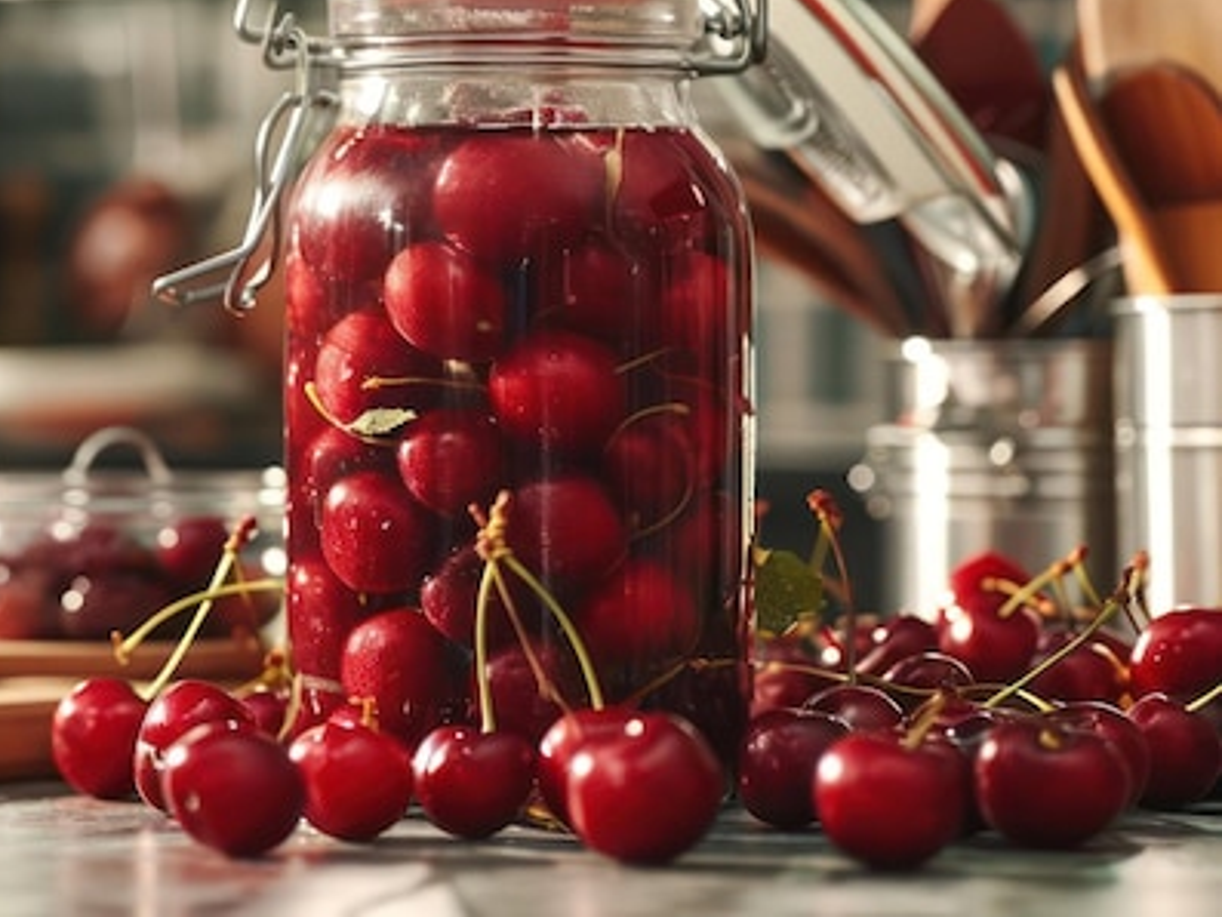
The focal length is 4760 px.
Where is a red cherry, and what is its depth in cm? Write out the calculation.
Location: (518, 195)
Endpoints: (432, 207), (604, 180)
Size in the image = √((604 - 432)² + (207 - 180)²) = 174 px
Actual size ≈ 3.8 cm
Distance = focal length · actual size / size in the image = 4760 · 3.8 / 174 = 104.0 cm
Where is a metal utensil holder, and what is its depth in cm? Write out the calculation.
Location: (989, 463)
Endpoints: (857, 598), (1109, 352)
Size in the image = √((1109 - 857)² + (598 - 352)²) = 352 px
Actual size ≈ 10.2 cm
Distance = focal length · actual size / size in the image = 4760 · 10.2 / 352 = 137.9 cm
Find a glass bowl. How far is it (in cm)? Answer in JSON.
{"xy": [96, 543], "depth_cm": 133.5}
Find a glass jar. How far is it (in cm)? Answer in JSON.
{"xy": [512, 315], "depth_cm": 104.2}
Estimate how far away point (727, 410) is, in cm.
106.1
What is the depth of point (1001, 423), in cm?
137.1
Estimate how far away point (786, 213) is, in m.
1.432
